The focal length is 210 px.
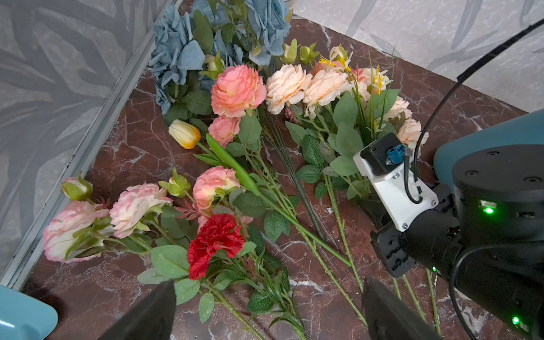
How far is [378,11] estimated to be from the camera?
0.43m

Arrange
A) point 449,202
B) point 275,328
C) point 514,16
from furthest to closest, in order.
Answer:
point 514,16 → point 275,328 → point 449,202

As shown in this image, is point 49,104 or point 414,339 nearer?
point 414,339

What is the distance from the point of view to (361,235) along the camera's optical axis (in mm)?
350

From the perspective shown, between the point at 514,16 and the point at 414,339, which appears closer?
the point at 414,339

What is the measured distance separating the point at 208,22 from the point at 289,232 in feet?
1.00

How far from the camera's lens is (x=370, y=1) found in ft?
1.38

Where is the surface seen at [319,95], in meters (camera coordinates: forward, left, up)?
(0.296, -0.066, 0.097)

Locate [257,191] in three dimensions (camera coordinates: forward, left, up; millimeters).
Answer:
(310, 22, -30)

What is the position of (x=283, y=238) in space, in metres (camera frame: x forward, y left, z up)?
(0.326, -0.017, -0.101)

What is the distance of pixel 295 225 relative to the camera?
1.034 ft

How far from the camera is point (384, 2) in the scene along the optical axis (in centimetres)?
41.5

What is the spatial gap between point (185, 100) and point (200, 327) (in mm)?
298

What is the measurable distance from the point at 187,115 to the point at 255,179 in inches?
5.49

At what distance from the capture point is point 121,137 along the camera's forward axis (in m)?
0.32

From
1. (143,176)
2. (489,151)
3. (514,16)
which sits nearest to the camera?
(489,151)

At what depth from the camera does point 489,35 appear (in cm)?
41.6

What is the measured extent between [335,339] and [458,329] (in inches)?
8.37

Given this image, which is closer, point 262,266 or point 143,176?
point 262,266

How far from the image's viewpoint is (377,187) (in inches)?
8.78

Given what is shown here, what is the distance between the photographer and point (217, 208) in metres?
0.27

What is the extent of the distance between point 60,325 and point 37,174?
0.20 metres

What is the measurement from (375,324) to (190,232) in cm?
25.8
